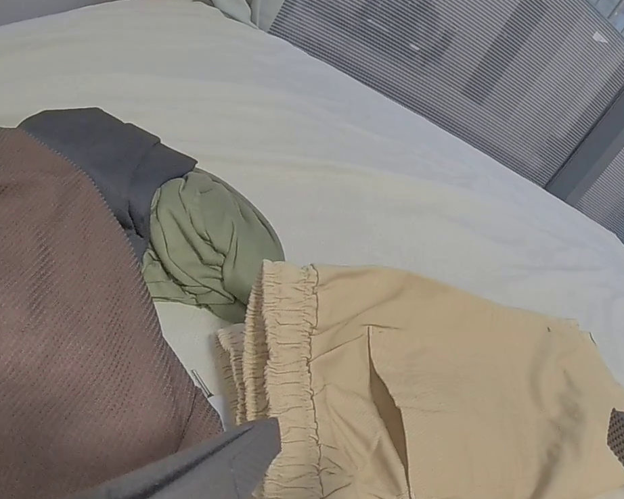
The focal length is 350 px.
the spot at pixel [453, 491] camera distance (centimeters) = 16.5
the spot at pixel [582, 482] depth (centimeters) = 19.1
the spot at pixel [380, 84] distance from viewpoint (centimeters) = 114.1
